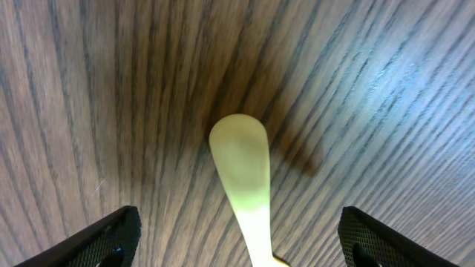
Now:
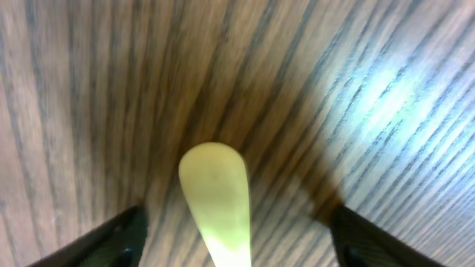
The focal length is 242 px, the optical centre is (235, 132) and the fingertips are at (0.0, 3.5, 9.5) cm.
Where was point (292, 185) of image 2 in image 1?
[306, 150]
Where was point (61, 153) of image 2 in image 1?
[105, 129]
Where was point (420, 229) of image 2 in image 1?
[420, 188]
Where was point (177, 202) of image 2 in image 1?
[204, 169]
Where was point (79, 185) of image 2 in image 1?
[120, 157]
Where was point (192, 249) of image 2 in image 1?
[218, 212]
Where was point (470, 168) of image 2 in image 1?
[465, 130]
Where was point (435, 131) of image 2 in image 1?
[433, 98]
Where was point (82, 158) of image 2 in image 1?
[124, 132]
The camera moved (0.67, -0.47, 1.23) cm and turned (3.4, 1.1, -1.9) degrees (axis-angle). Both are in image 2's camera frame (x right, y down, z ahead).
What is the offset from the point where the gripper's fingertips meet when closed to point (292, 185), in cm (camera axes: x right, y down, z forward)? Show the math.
Match in image 1: (306, 150)
Lens distortion: small
Corrected for the turn = (306, 150) rotated by (-3.4, -1.1, 1.9) degrees = (301, 167)
Shift in y = 167 - 185 = -18 px
Pixels from centre = 167 - 132 = 35 px
Depth = (focal length * move down - pixels from centre * move ahead) / shift = (242 * (-0.47) - 35 * 1.23) / (-18) = (-113.74 - 43.05) / (-18) = -156.79 / (-18) = 8.7 cm
Right of the camera = (x - centre x) * depth / focal length = (292 - 235) * 8.7 / 242 = 2.0 cm
Down from the camera = (y - centre y) * depth / focal length = (185 - 132) * 8.7 / 242 = 1.9 cm
From the fingertips = (right, down, depth) - fingertips = (2.0, 1.9, 8.7) - (0.0, 3.5, 9.5) = (2.0, -1.6, -0.8) cm
Between the fingers? maybe
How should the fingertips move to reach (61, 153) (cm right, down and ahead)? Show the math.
Match in image 1: (105, 129)
Lens distortion: small
Corrected for the turn = (105, 129) rotated by (-3.4, -1.1, 1.9) degrees = (99, 139)
Shift in x = 99 - 61 = 38 px
Pixels from centre = 99 - 235 = -136 px
Depth = (focal length * move right - pixels from centre * move ahead) / shift = (242 * 0.67 - (-136) * 1.23) / 38 = (162.14 - (-167.28)) / 38 = 329.42 / 38 = 8.7 cm
Right of the camera = (x - centre x) * depth / focal length = (61 - 235) * 8.7 / 242 = -6.3 cm
Down from the camera = (y - centre y) * depth / focal length = (153 - 132) * 8.7 / 242 = 0.8 cm
From the fingertips = (right, down, depth) - fingertips = (-6.3, 0.8, 8.7) - (0.0, 3.5, 9.5) = (-6.3, -2.7, -0.8) cm
Between the fingers? no
